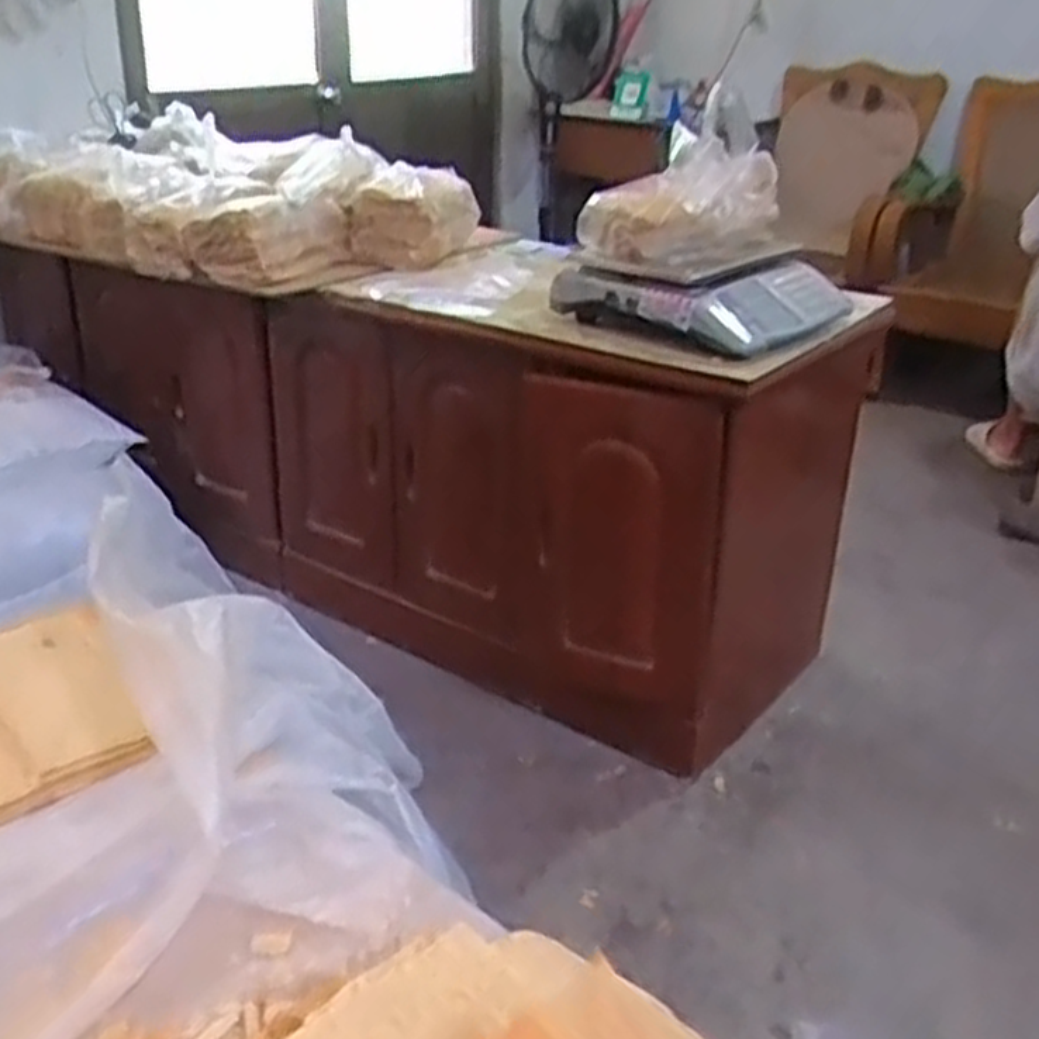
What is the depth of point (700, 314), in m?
1.656
